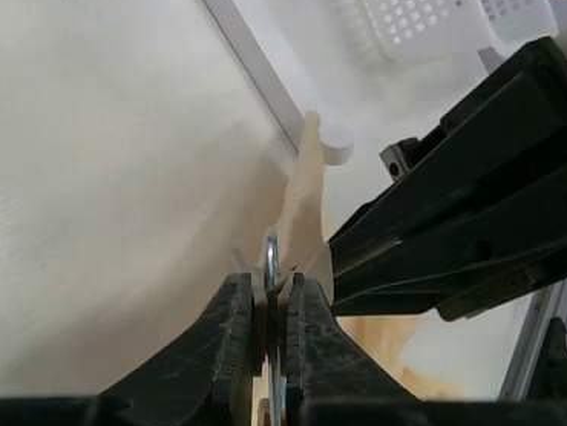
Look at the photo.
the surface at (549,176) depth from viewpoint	17.4 cm
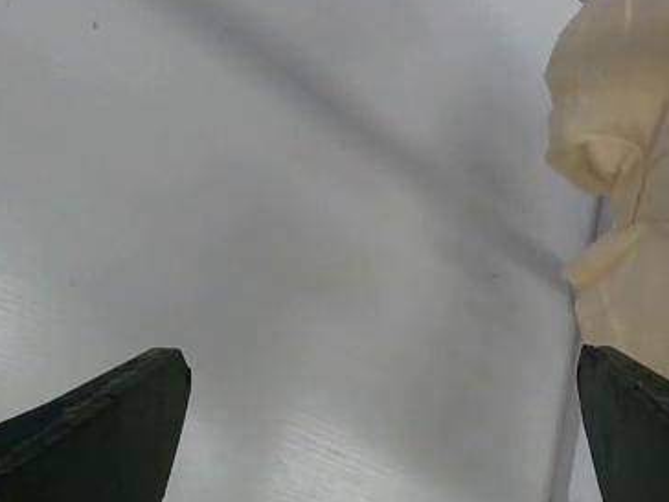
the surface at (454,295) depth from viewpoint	50.8 cm
